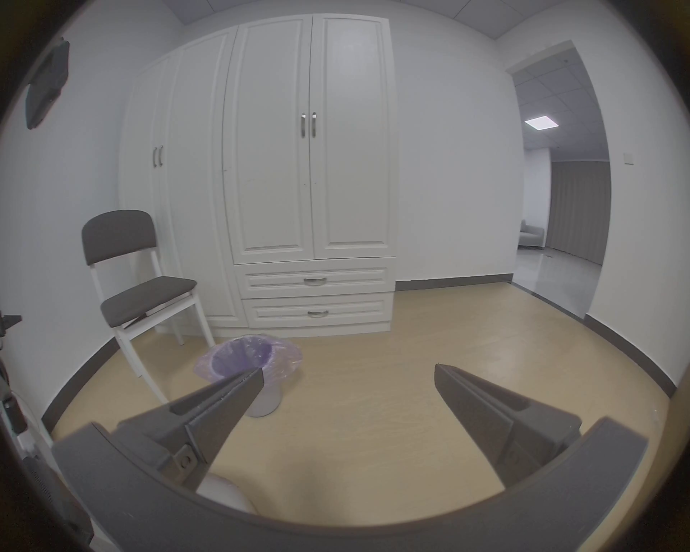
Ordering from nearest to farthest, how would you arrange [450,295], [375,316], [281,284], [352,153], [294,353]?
[294,353]
[352,153]
[281,284]
[375,316]
[450,295]

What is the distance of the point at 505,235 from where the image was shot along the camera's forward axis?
1547 mm

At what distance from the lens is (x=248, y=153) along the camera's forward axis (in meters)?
0.663

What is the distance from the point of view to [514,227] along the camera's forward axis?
5.029 feet

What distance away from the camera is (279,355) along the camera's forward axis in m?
0.559

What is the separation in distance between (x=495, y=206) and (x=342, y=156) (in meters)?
1.652

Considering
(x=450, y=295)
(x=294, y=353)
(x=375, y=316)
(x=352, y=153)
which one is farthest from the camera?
(x=450, y=295)

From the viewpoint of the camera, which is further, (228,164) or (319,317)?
(319,317)

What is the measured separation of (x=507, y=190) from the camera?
1.402m

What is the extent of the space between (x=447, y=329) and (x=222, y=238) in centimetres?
133.0

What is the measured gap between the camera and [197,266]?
80.5 centimetres

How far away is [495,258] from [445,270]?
656 millimetres

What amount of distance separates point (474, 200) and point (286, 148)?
160.8cm

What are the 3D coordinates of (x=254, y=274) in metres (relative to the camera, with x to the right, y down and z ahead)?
(-0.437, -0.010, 0.849)

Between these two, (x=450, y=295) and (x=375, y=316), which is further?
(x=450, y=295)

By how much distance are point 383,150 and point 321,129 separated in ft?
0.924

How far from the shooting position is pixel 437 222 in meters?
1.441

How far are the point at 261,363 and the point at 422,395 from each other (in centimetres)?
63.3

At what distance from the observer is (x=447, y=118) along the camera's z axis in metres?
1.146

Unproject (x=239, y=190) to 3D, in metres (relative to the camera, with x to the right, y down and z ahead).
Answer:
(-0.470, -0.382, 0.713)

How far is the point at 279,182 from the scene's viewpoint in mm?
725

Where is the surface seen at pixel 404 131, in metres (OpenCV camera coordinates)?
(0.457, -1.117, 1.180)

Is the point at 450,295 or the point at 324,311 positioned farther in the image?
the point at 450,295
